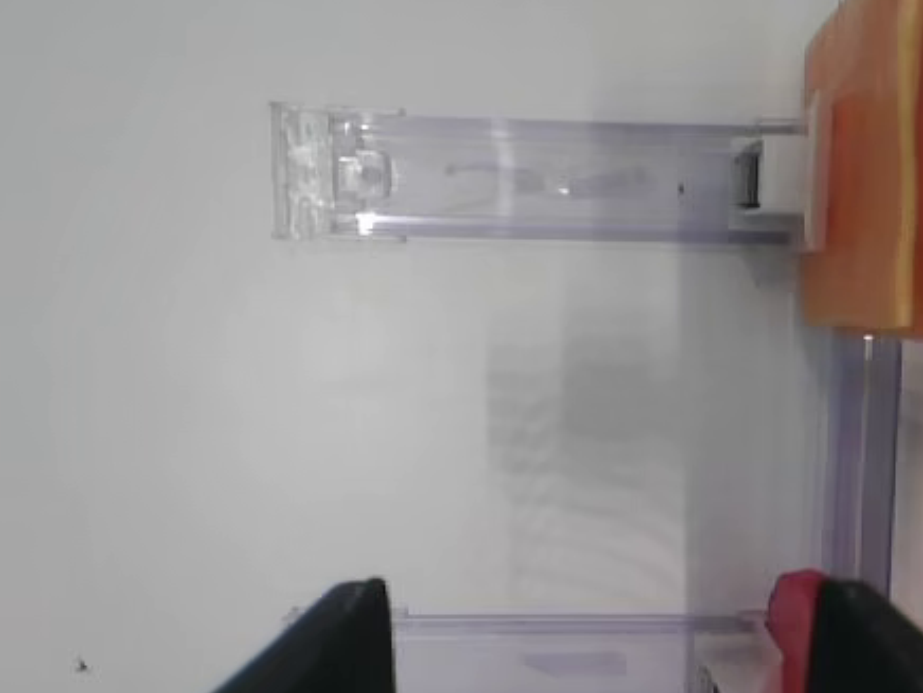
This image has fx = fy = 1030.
**For pointing straight at the outer slice located at (862, 51), is the needed shift up or down in the camera frame?**
Up, in the image.

**Estimate how far the outer slice located at (862, 51) sits to the left or right of the gripper tips.**
I'd say 2.5 inches to the right.

**If the hand keeps moving straight where it points, how far until the fingertips are level with the outer slice located at (862, 51)?**
5.9 inches ahead.

